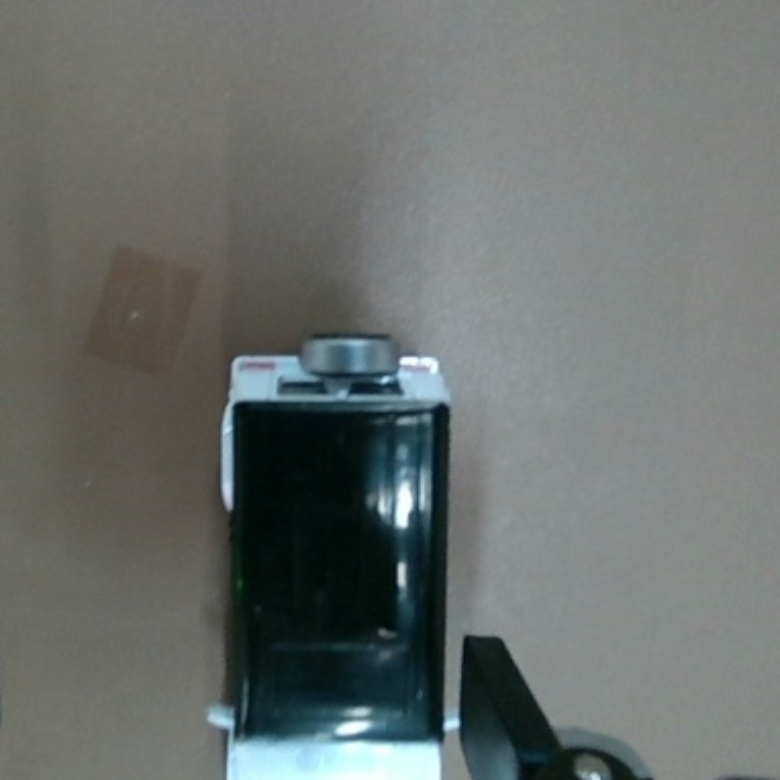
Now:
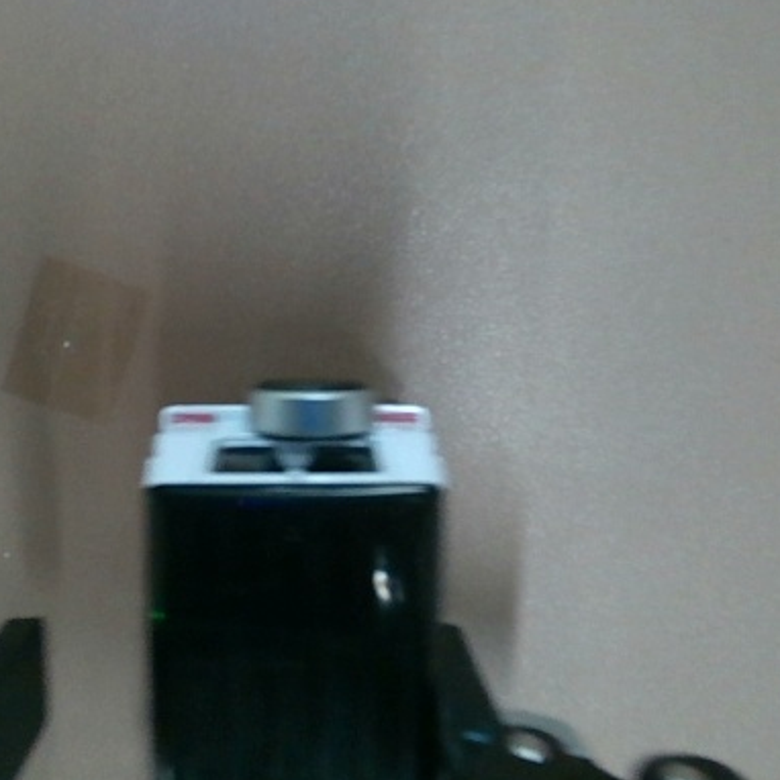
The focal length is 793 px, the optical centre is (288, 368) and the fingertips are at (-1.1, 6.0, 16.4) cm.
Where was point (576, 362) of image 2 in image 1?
[541, 325]
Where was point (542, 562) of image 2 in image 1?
[515, 488]
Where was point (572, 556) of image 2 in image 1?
[540, 483]
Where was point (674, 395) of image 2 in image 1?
[620, 351]
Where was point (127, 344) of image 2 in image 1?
[183, 314]
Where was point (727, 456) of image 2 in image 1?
[665, 400]
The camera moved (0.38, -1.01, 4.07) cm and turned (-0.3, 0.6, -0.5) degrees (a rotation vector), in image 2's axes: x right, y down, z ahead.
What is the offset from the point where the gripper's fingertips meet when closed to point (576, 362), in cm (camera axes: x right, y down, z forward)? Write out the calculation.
Same point in image 1: (541, 325)
Lens distortion: small
Corrected for the turn = (541, 325) rotated by (0.3, -0.6, 0.5) degrees = (532, 323)
Parallax in x = 532 - 576 = -44 px
Pixels from centre = 532 - 288 = 244 px
Depth = (focal length × move right - pixels from centre × move ahead) / parallax = (793 × 0.38 - 244 × 4.07) / (-44) = (301.34 - 993.08) / (-44) = -691.74 / (-44) = 15.7 cm
Right of the camera = (x - centre x) × depth / focal length = (576 - 288) × 15.7 / 793 = 5.7 cm
Down from the camera = (y - centre y) × depth / focal length = (362 - 368) × 15.7 / 793 = -0.1 cm
From the fingertips = (right, down, depth) - fingertips = (5.7, -0.1, 15.7) - (-1.1, 6.0, 16.4) = (6.8, -6.1, -0.7) cm
Between the fingers? no
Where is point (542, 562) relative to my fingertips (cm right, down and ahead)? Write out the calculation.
Same point in image 1: (515, 488)
Lens distortion: small
Corrected for the turn = (515, 488) rotated by (0.3, -0.6, 0.5) degrees = (505, 485)
Parallax in y = 485 - 562 = -77 px
Pixels from centre = 485 - 368 = 117 px
Depth = (focal length × move down - pixels from centre × move ahead) / parallax = (793 × (-1.01) - 117 × 4.07) / (-77) = (-800.93 - 476.19) / (-77) = -1277.12 / (-77) = 16.6 cm
Right of the camera = (x - centre x) × depth / focal length = (542 - 288) × 16.6 / 793 = 5.3 cm
Down from the camera = (y - centre y) × depth / focal length = (562 - 368) × 16.6 / 793 = 4.1 cm
From the fingertips = (right, down, depth) - fingertips = (5.3, 4.1, 16.6) - (-1.1, 6.0, 16.4) = (6.4, -1.9, 0.2) cm
Between the fingers? no
